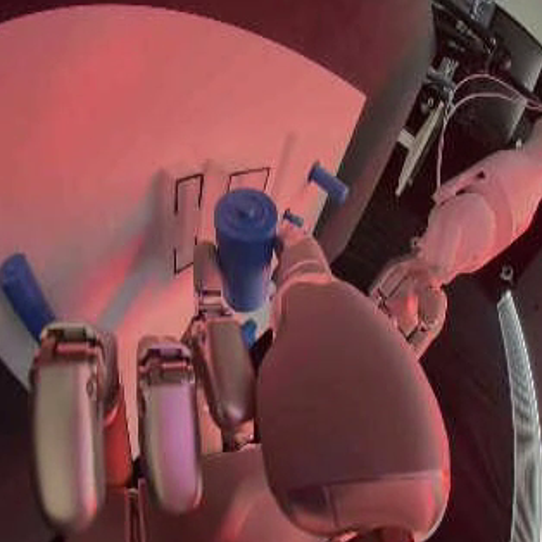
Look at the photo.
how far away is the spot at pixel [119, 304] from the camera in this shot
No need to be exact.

Roughly 0.13 metres

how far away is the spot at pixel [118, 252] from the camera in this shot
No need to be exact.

Roughly 0.11 metres

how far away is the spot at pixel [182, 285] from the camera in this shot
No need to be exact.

Roughly 0.17 metres

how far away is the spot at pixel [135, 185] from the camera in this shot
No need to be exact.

Roughly 0.10 metres

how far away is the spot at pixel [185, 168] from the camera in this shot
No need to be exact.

Roughly 0.12 metres

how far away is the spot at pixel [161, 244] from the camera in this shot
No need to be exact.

Roughly 0.14 metres

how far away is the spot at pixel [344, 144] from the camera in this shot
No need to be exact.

Roughly 0.29 metres

